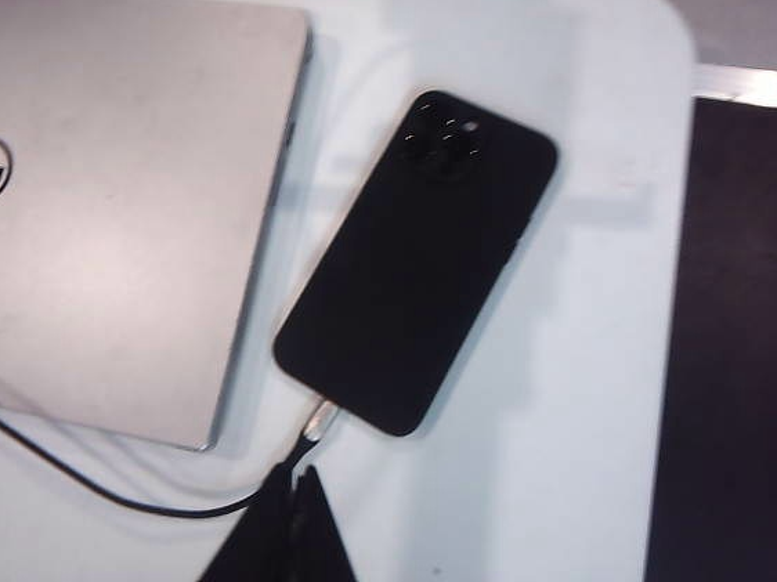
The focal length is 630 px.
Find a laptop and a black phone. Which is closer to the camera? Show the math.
Laptop: at (97, 133), depth ≈ 33.5 cm
Black phone: at (378, 325), depth ≈ 29.3 cm
Depths: 29.3 < 33.5
Closer to the camera: black phone
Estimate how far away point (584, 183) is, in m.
0.31
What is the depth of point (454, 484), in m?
0.28
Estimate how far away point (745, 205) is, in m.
0.34
